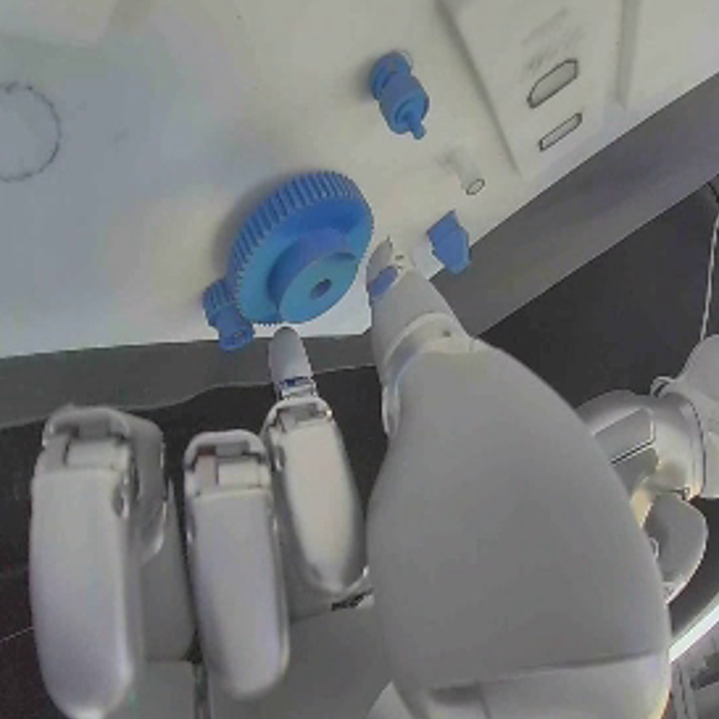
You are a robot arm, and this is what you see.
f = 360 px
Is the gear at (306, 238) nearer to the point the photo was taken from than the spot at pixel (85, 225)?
No.
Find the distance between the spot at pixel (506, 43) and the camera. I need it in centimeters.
From where the picture was taken, the spot at pixel (506, 43) is about 9.1 cm away.
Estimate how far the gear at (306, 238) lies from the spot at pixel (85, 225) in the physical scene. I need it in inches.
The straight-line distance between the spot at pixel (85, 225) and the gear at (306, 238) is 2.9 in.
